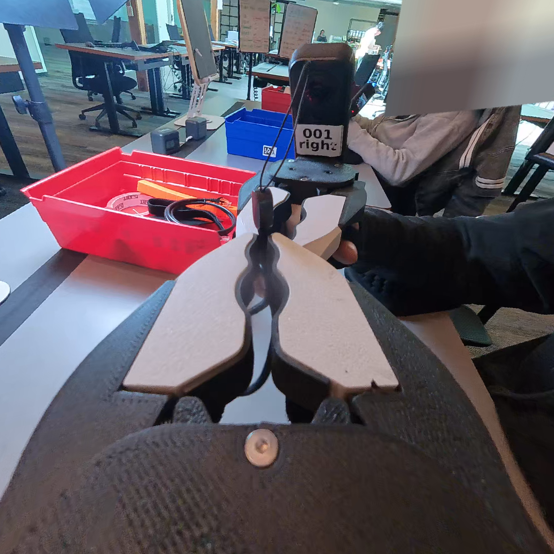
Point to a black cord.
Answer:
(262, 210)

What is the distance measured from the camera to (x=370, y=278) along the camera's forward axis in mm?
445

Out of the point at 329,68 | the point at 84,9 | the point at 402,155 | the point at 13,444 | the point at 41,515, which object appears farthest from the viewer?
the point at 84,9

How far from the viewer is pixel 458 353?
0.390 metres

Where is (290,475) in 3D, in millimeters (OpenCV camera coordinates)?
(2, 32, 49)

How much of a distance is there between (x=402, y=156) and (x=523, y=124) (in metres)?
3.163

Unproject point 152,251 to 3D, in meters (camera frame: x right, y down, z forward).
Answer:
(-0.181, -0.039, 0.394)

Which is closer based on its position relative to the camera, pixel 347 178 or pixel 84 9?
pixel 347 178

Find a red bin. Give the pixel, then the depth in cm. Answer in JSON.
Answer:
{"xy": [103, 225], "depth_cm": 37.0}

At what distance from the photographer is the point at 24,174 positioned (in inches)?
74.33

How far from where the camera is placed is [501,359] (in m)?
0.392

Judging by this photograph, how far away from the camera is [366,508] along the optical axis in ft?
0.153

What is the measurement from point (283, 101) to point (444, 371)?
145.7cm

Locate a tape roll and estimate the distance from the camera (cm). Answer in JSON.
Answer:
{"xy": [127, 201], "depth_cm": 53.0}

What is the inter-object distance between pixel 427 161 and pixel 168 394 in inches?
41.49

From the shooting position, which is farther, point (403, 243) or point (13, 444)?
point (403, 243)

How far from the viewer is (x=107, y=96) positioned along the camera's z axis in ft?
8.567

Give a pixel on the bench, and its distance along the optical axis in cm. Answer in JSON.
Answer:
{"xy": [38, 337], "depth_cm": 31.8}

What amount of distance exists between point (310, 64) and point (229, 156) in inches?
27.75

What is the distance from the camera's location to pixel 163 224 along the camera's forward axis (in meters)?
0.348

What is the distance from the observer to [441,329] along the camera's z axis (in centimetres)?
41.5
